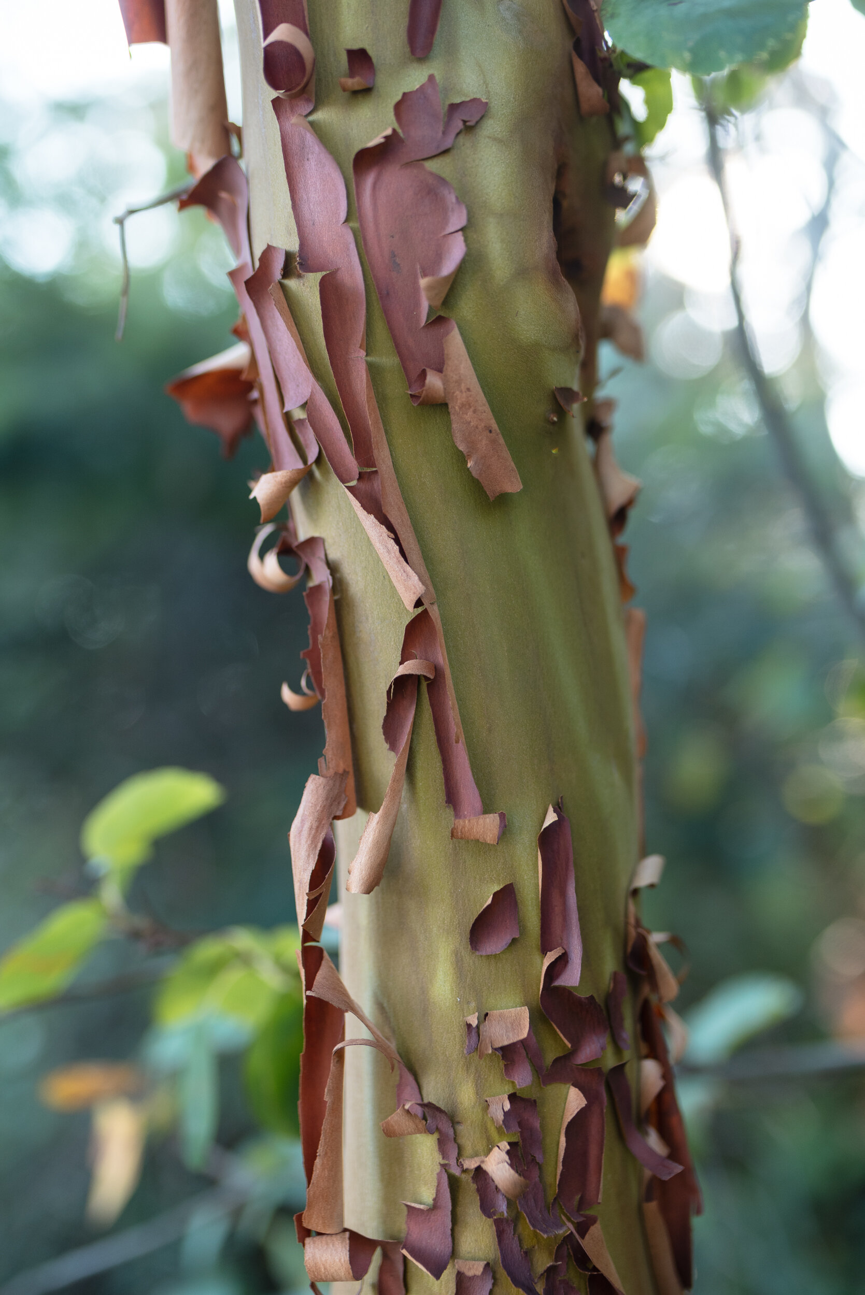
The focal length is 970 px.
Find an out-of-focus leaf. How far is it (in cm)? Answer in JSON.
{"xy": [198, 1099], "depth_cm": 34.6}
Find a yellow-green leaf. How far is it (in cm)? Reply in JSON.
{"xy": [145, 815], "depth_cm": 35.9}
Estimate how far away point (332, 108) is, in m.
0.19
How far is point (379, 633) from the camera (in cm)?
18.8
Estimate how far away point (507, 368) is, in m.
0.19
